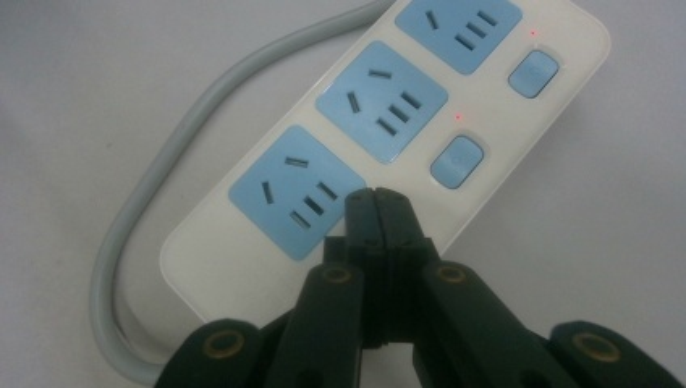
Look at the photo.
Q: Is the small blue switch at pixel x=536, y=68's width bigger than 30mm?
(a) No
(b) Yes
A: a
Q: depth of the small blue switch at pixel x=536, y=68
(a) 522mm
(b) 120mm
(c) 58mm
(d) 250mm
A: b
